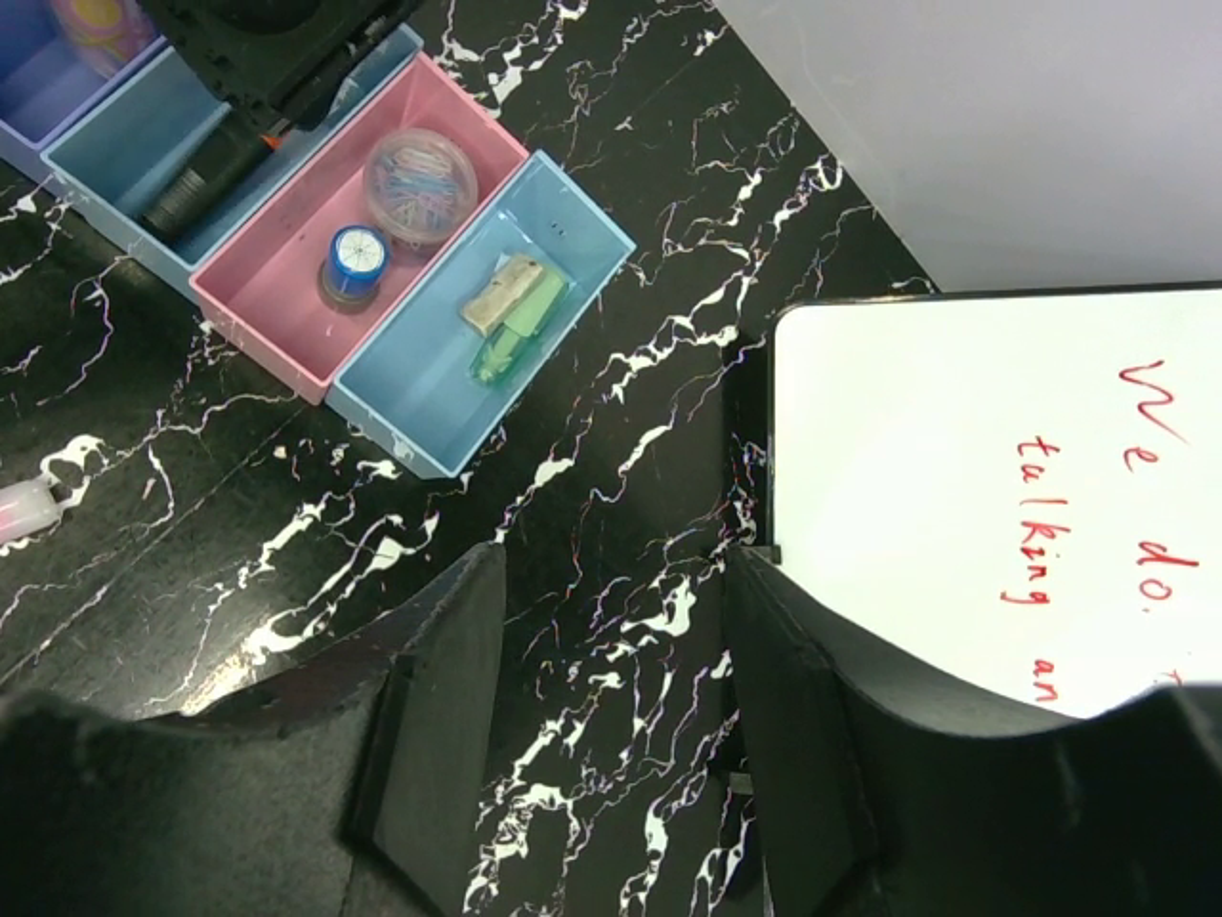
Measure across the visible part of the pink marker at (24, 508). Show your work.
Actual size ≈ 2.2 cm
Opposite edges: (17, 486), (32, 531)
Apparent size = sqrt((32 - 17)^2 + (531 - 486)^2) = 47 px
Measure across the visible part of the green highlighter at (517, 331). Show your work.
Actual size ≈ 8.2 cm
Opposite edges: (478, 381), (560, 278)
Apparent size = sqrt((560 - 478)^2 + (381 - 278)^2) = 132 px
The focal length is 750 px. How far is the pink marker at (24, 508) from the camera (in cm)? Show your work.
Distance = focal length * actual size / apparent size = 750 * 2.2 / 47 = 35.1 cm
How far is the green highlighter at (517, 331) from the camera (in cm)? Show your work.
Distance = focal length * actual size / apparent size = 750 * 8.2 / 132 = 46.6 cm
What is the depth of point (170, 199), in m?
0.36
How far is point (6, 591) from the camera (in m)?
0.35
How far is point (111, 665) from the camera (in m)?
0.37
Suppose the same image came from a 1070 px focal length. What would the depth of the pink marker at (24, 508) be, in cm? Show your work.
Distance = focal length * actual size / apparent size = 1070 * 2.2 / 47 = 50.1 cm
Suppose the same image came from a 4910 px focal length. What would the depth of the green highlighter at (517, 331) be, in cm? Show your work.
Distance = focal length * actual size / apparent size = 4910 * 8.2 / 132 = 305.0 cm
